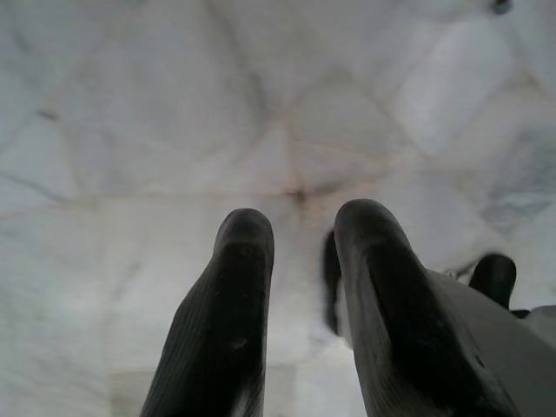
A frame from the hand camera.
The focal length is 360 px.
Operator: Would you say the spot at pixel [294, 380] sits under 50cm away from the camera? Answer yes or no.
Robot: No.
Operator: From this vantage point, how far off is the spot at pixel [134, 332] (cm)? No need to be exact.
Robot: About 66cm.
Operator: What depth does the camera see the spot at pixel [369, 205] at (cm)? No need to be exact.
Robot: About 12cm.
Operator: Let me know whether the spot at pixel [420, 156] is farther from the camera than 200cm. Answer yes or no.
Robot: No.
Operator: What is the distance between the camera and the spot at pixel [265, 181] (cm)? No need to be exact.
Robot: About 65cm.
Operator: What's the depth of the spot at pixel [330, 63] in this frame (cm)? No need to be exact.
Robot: About 65cm.
